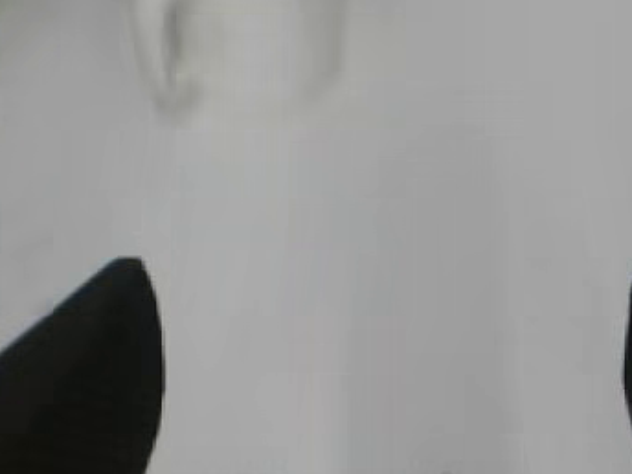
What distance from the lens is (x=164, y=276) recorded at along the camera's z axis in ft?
1.232

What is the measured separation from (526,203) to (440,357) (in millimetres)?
88

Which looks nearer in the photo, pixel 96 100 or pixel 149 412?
pixel 149 412

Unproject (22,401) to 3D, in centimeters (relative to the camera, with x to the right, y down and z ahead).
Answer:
(-2.6, 1.5, 8.8)

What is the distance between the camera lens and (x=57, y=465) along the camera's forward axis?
9.1cm

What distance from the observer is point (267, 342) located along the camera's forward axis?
0.354 metres

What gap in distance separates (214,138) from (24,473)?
1.139 feet

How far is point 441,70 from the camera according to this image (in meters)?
0.452

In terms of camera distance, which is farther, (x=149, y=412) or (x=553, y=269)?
(x=553, y=269)

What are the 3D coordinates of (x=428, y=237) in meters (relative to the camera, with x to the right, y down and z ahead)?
(0.048, 0.001, 0.383)

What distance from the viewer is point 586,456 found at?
0.320 meters

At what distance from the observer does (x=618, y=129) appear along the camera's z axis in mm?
420

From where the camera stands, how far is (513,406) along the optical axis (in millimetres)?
333

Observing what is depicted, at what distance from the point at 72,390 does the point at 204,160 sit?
327 millimetres

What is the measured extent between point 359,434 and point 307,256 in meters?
0.082

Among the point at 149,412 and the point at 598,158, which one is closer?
the point at 149,412

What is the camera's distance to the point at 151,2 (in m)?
0.383

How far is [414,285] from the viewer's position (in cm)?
36.8

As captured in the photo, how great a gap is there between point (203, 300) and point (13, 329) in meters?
0.070

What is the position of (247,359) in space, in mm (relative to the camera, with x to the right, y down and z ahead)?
(-25, 45, 350)

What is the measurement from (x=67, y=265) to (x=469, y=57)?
0.220 meters
